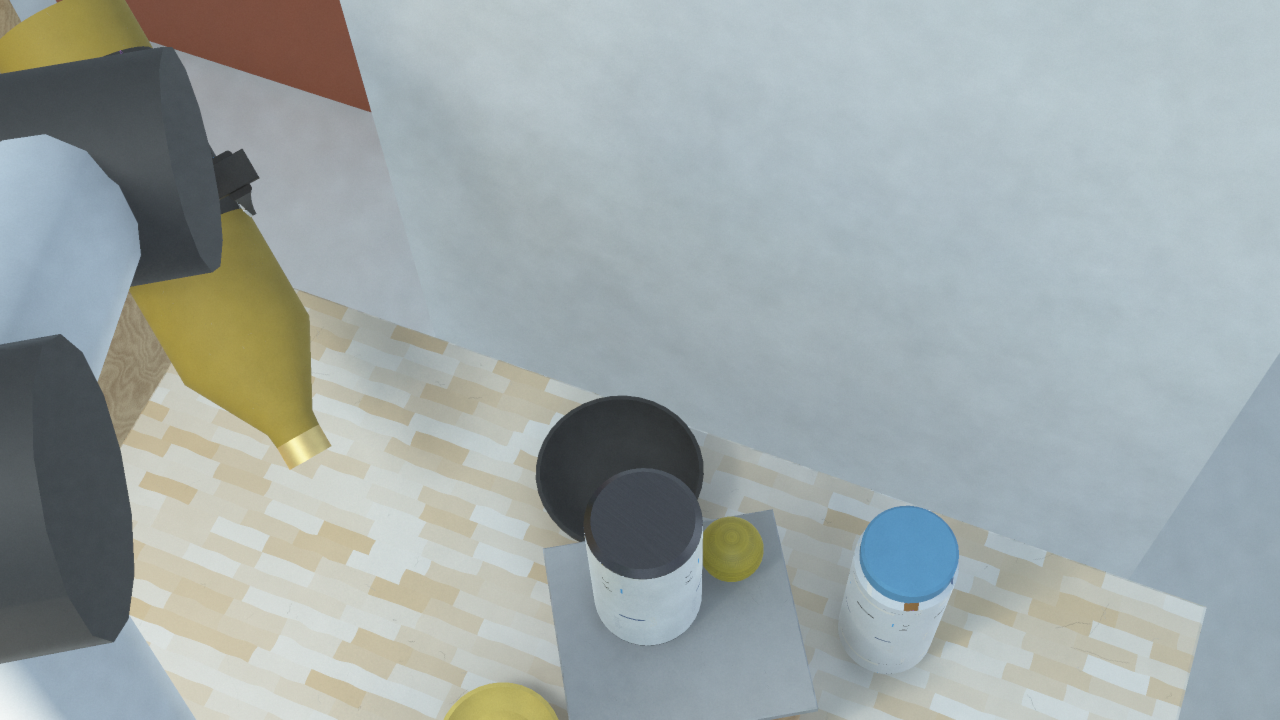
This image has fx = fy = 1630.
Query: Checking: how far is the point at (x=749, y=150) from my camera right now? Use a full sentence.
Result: The camera is separated from the point at (x=749, y=150) by 126.4 cm.
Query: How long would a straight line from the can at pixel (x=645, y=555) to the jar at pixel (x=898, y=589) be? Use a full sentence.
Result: The can at pixel (x=645, y=555) and the jar at pixel (x=898, y=589) sit about 16.8 cm from each other.
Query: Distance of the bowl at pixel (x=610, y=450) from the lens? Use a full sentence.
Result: In camera coordinates, the bowl at pixel (x=610, y=450) has a depth of 116.5 cm.
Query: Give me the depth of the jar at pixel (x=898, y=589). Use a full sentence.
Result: Measured from the camera, the jar at pixel (x=898, y=589) is 95.7 cm away.
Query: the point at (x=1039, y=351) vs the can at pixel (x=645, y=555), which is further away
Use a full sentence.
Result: Between the point at (x=1039, y=351) and the can at pixel (x=645, y=555), the object deeper in the scene is the point at (x=1039, y=351).
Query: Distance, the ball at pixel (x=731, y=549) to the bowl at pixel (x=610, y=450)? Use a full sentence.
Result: The distance of the ball at pixel (x=731, y=549) from the bowl at pixel (x=610, y=450) is about 21.1 cm.
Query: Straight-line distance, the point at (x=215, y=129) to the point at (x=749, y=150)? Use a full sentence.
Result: The actual distance between the point at (x=215, y=129) and the point at (x=749, y=150) is close to 127.5 cm.
